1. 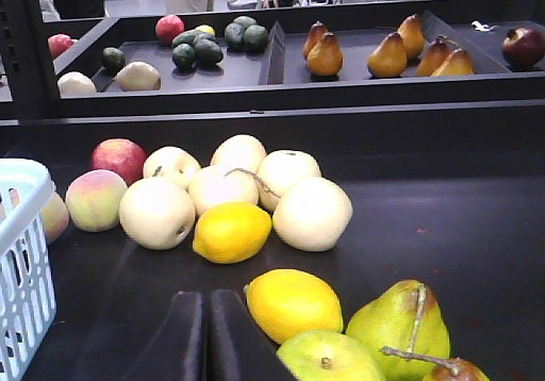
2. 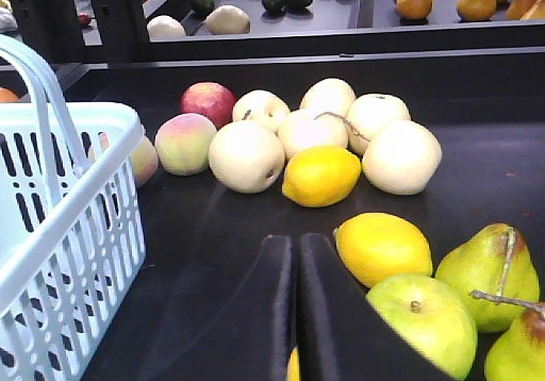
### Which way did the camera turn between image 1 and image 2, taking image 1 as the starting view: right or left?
Left.

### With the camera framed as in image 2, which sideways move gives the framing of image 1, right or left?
Right.

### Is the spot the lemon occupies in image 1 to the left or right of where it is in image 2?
Left.

